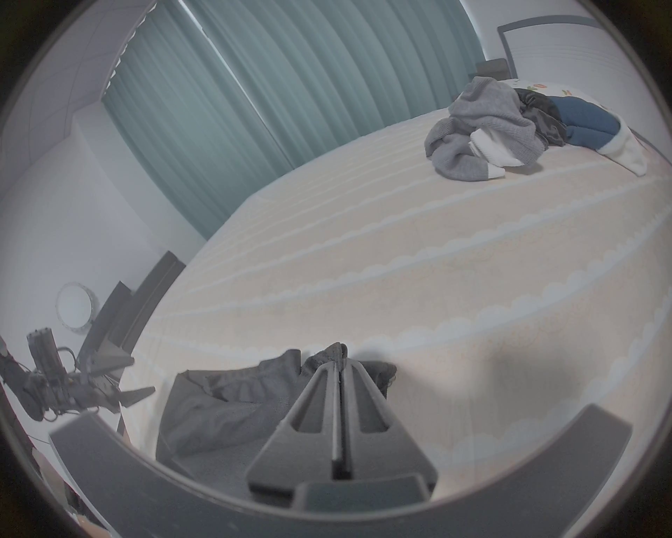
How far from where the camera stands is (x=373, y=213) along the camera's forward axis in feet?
0.83

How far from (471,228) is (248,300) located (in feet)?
0.99

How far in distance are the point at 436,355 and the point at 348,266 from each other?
0.421ft

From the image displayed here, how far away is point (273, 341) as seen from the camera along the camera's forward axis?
18.0cm

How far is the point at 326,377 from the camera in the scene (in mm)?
78

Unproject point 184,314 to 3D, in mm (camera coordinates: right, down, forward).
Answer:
(-376, 111, 366)

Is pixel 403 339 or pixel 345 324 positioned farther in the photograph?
pixel 345 324

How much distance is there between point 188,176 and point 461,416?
2.38m

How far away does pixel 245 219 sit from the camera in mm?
700

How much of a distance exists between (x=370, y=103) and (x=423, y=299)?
1437 millimetres

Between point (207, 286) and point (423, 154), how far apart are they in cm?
59.8

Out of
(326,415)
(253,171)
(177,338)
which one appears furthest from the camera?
(253,171)

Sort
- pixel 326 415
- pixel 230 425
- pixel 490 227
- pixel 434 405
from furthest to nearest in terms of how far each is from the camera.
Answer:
pixel 490 227 > pixel 230 425 > pixel 434 405 > pixel 326 415

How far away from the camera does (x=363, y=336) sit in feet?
0.46

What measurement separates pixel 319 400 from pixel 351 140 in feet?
4.95

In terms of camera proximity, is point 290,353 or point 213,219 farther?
point 213,219

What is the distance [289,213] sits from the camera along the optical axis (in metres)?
0.44

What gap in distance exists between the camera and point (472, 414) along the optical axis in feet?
0.23

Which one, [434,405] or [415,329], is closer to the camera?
[434,405]

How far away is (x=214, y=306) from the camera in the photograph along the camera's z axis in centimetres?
30.5

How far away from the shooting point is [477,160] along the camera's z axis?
19.9cm

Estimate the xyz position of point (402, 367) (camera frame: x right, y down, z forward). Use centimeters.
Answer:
(4.6, 6.6, 11.0)

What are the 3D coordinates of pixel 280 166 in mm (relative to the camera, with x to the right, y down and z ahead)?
(-463, -871, 1377)
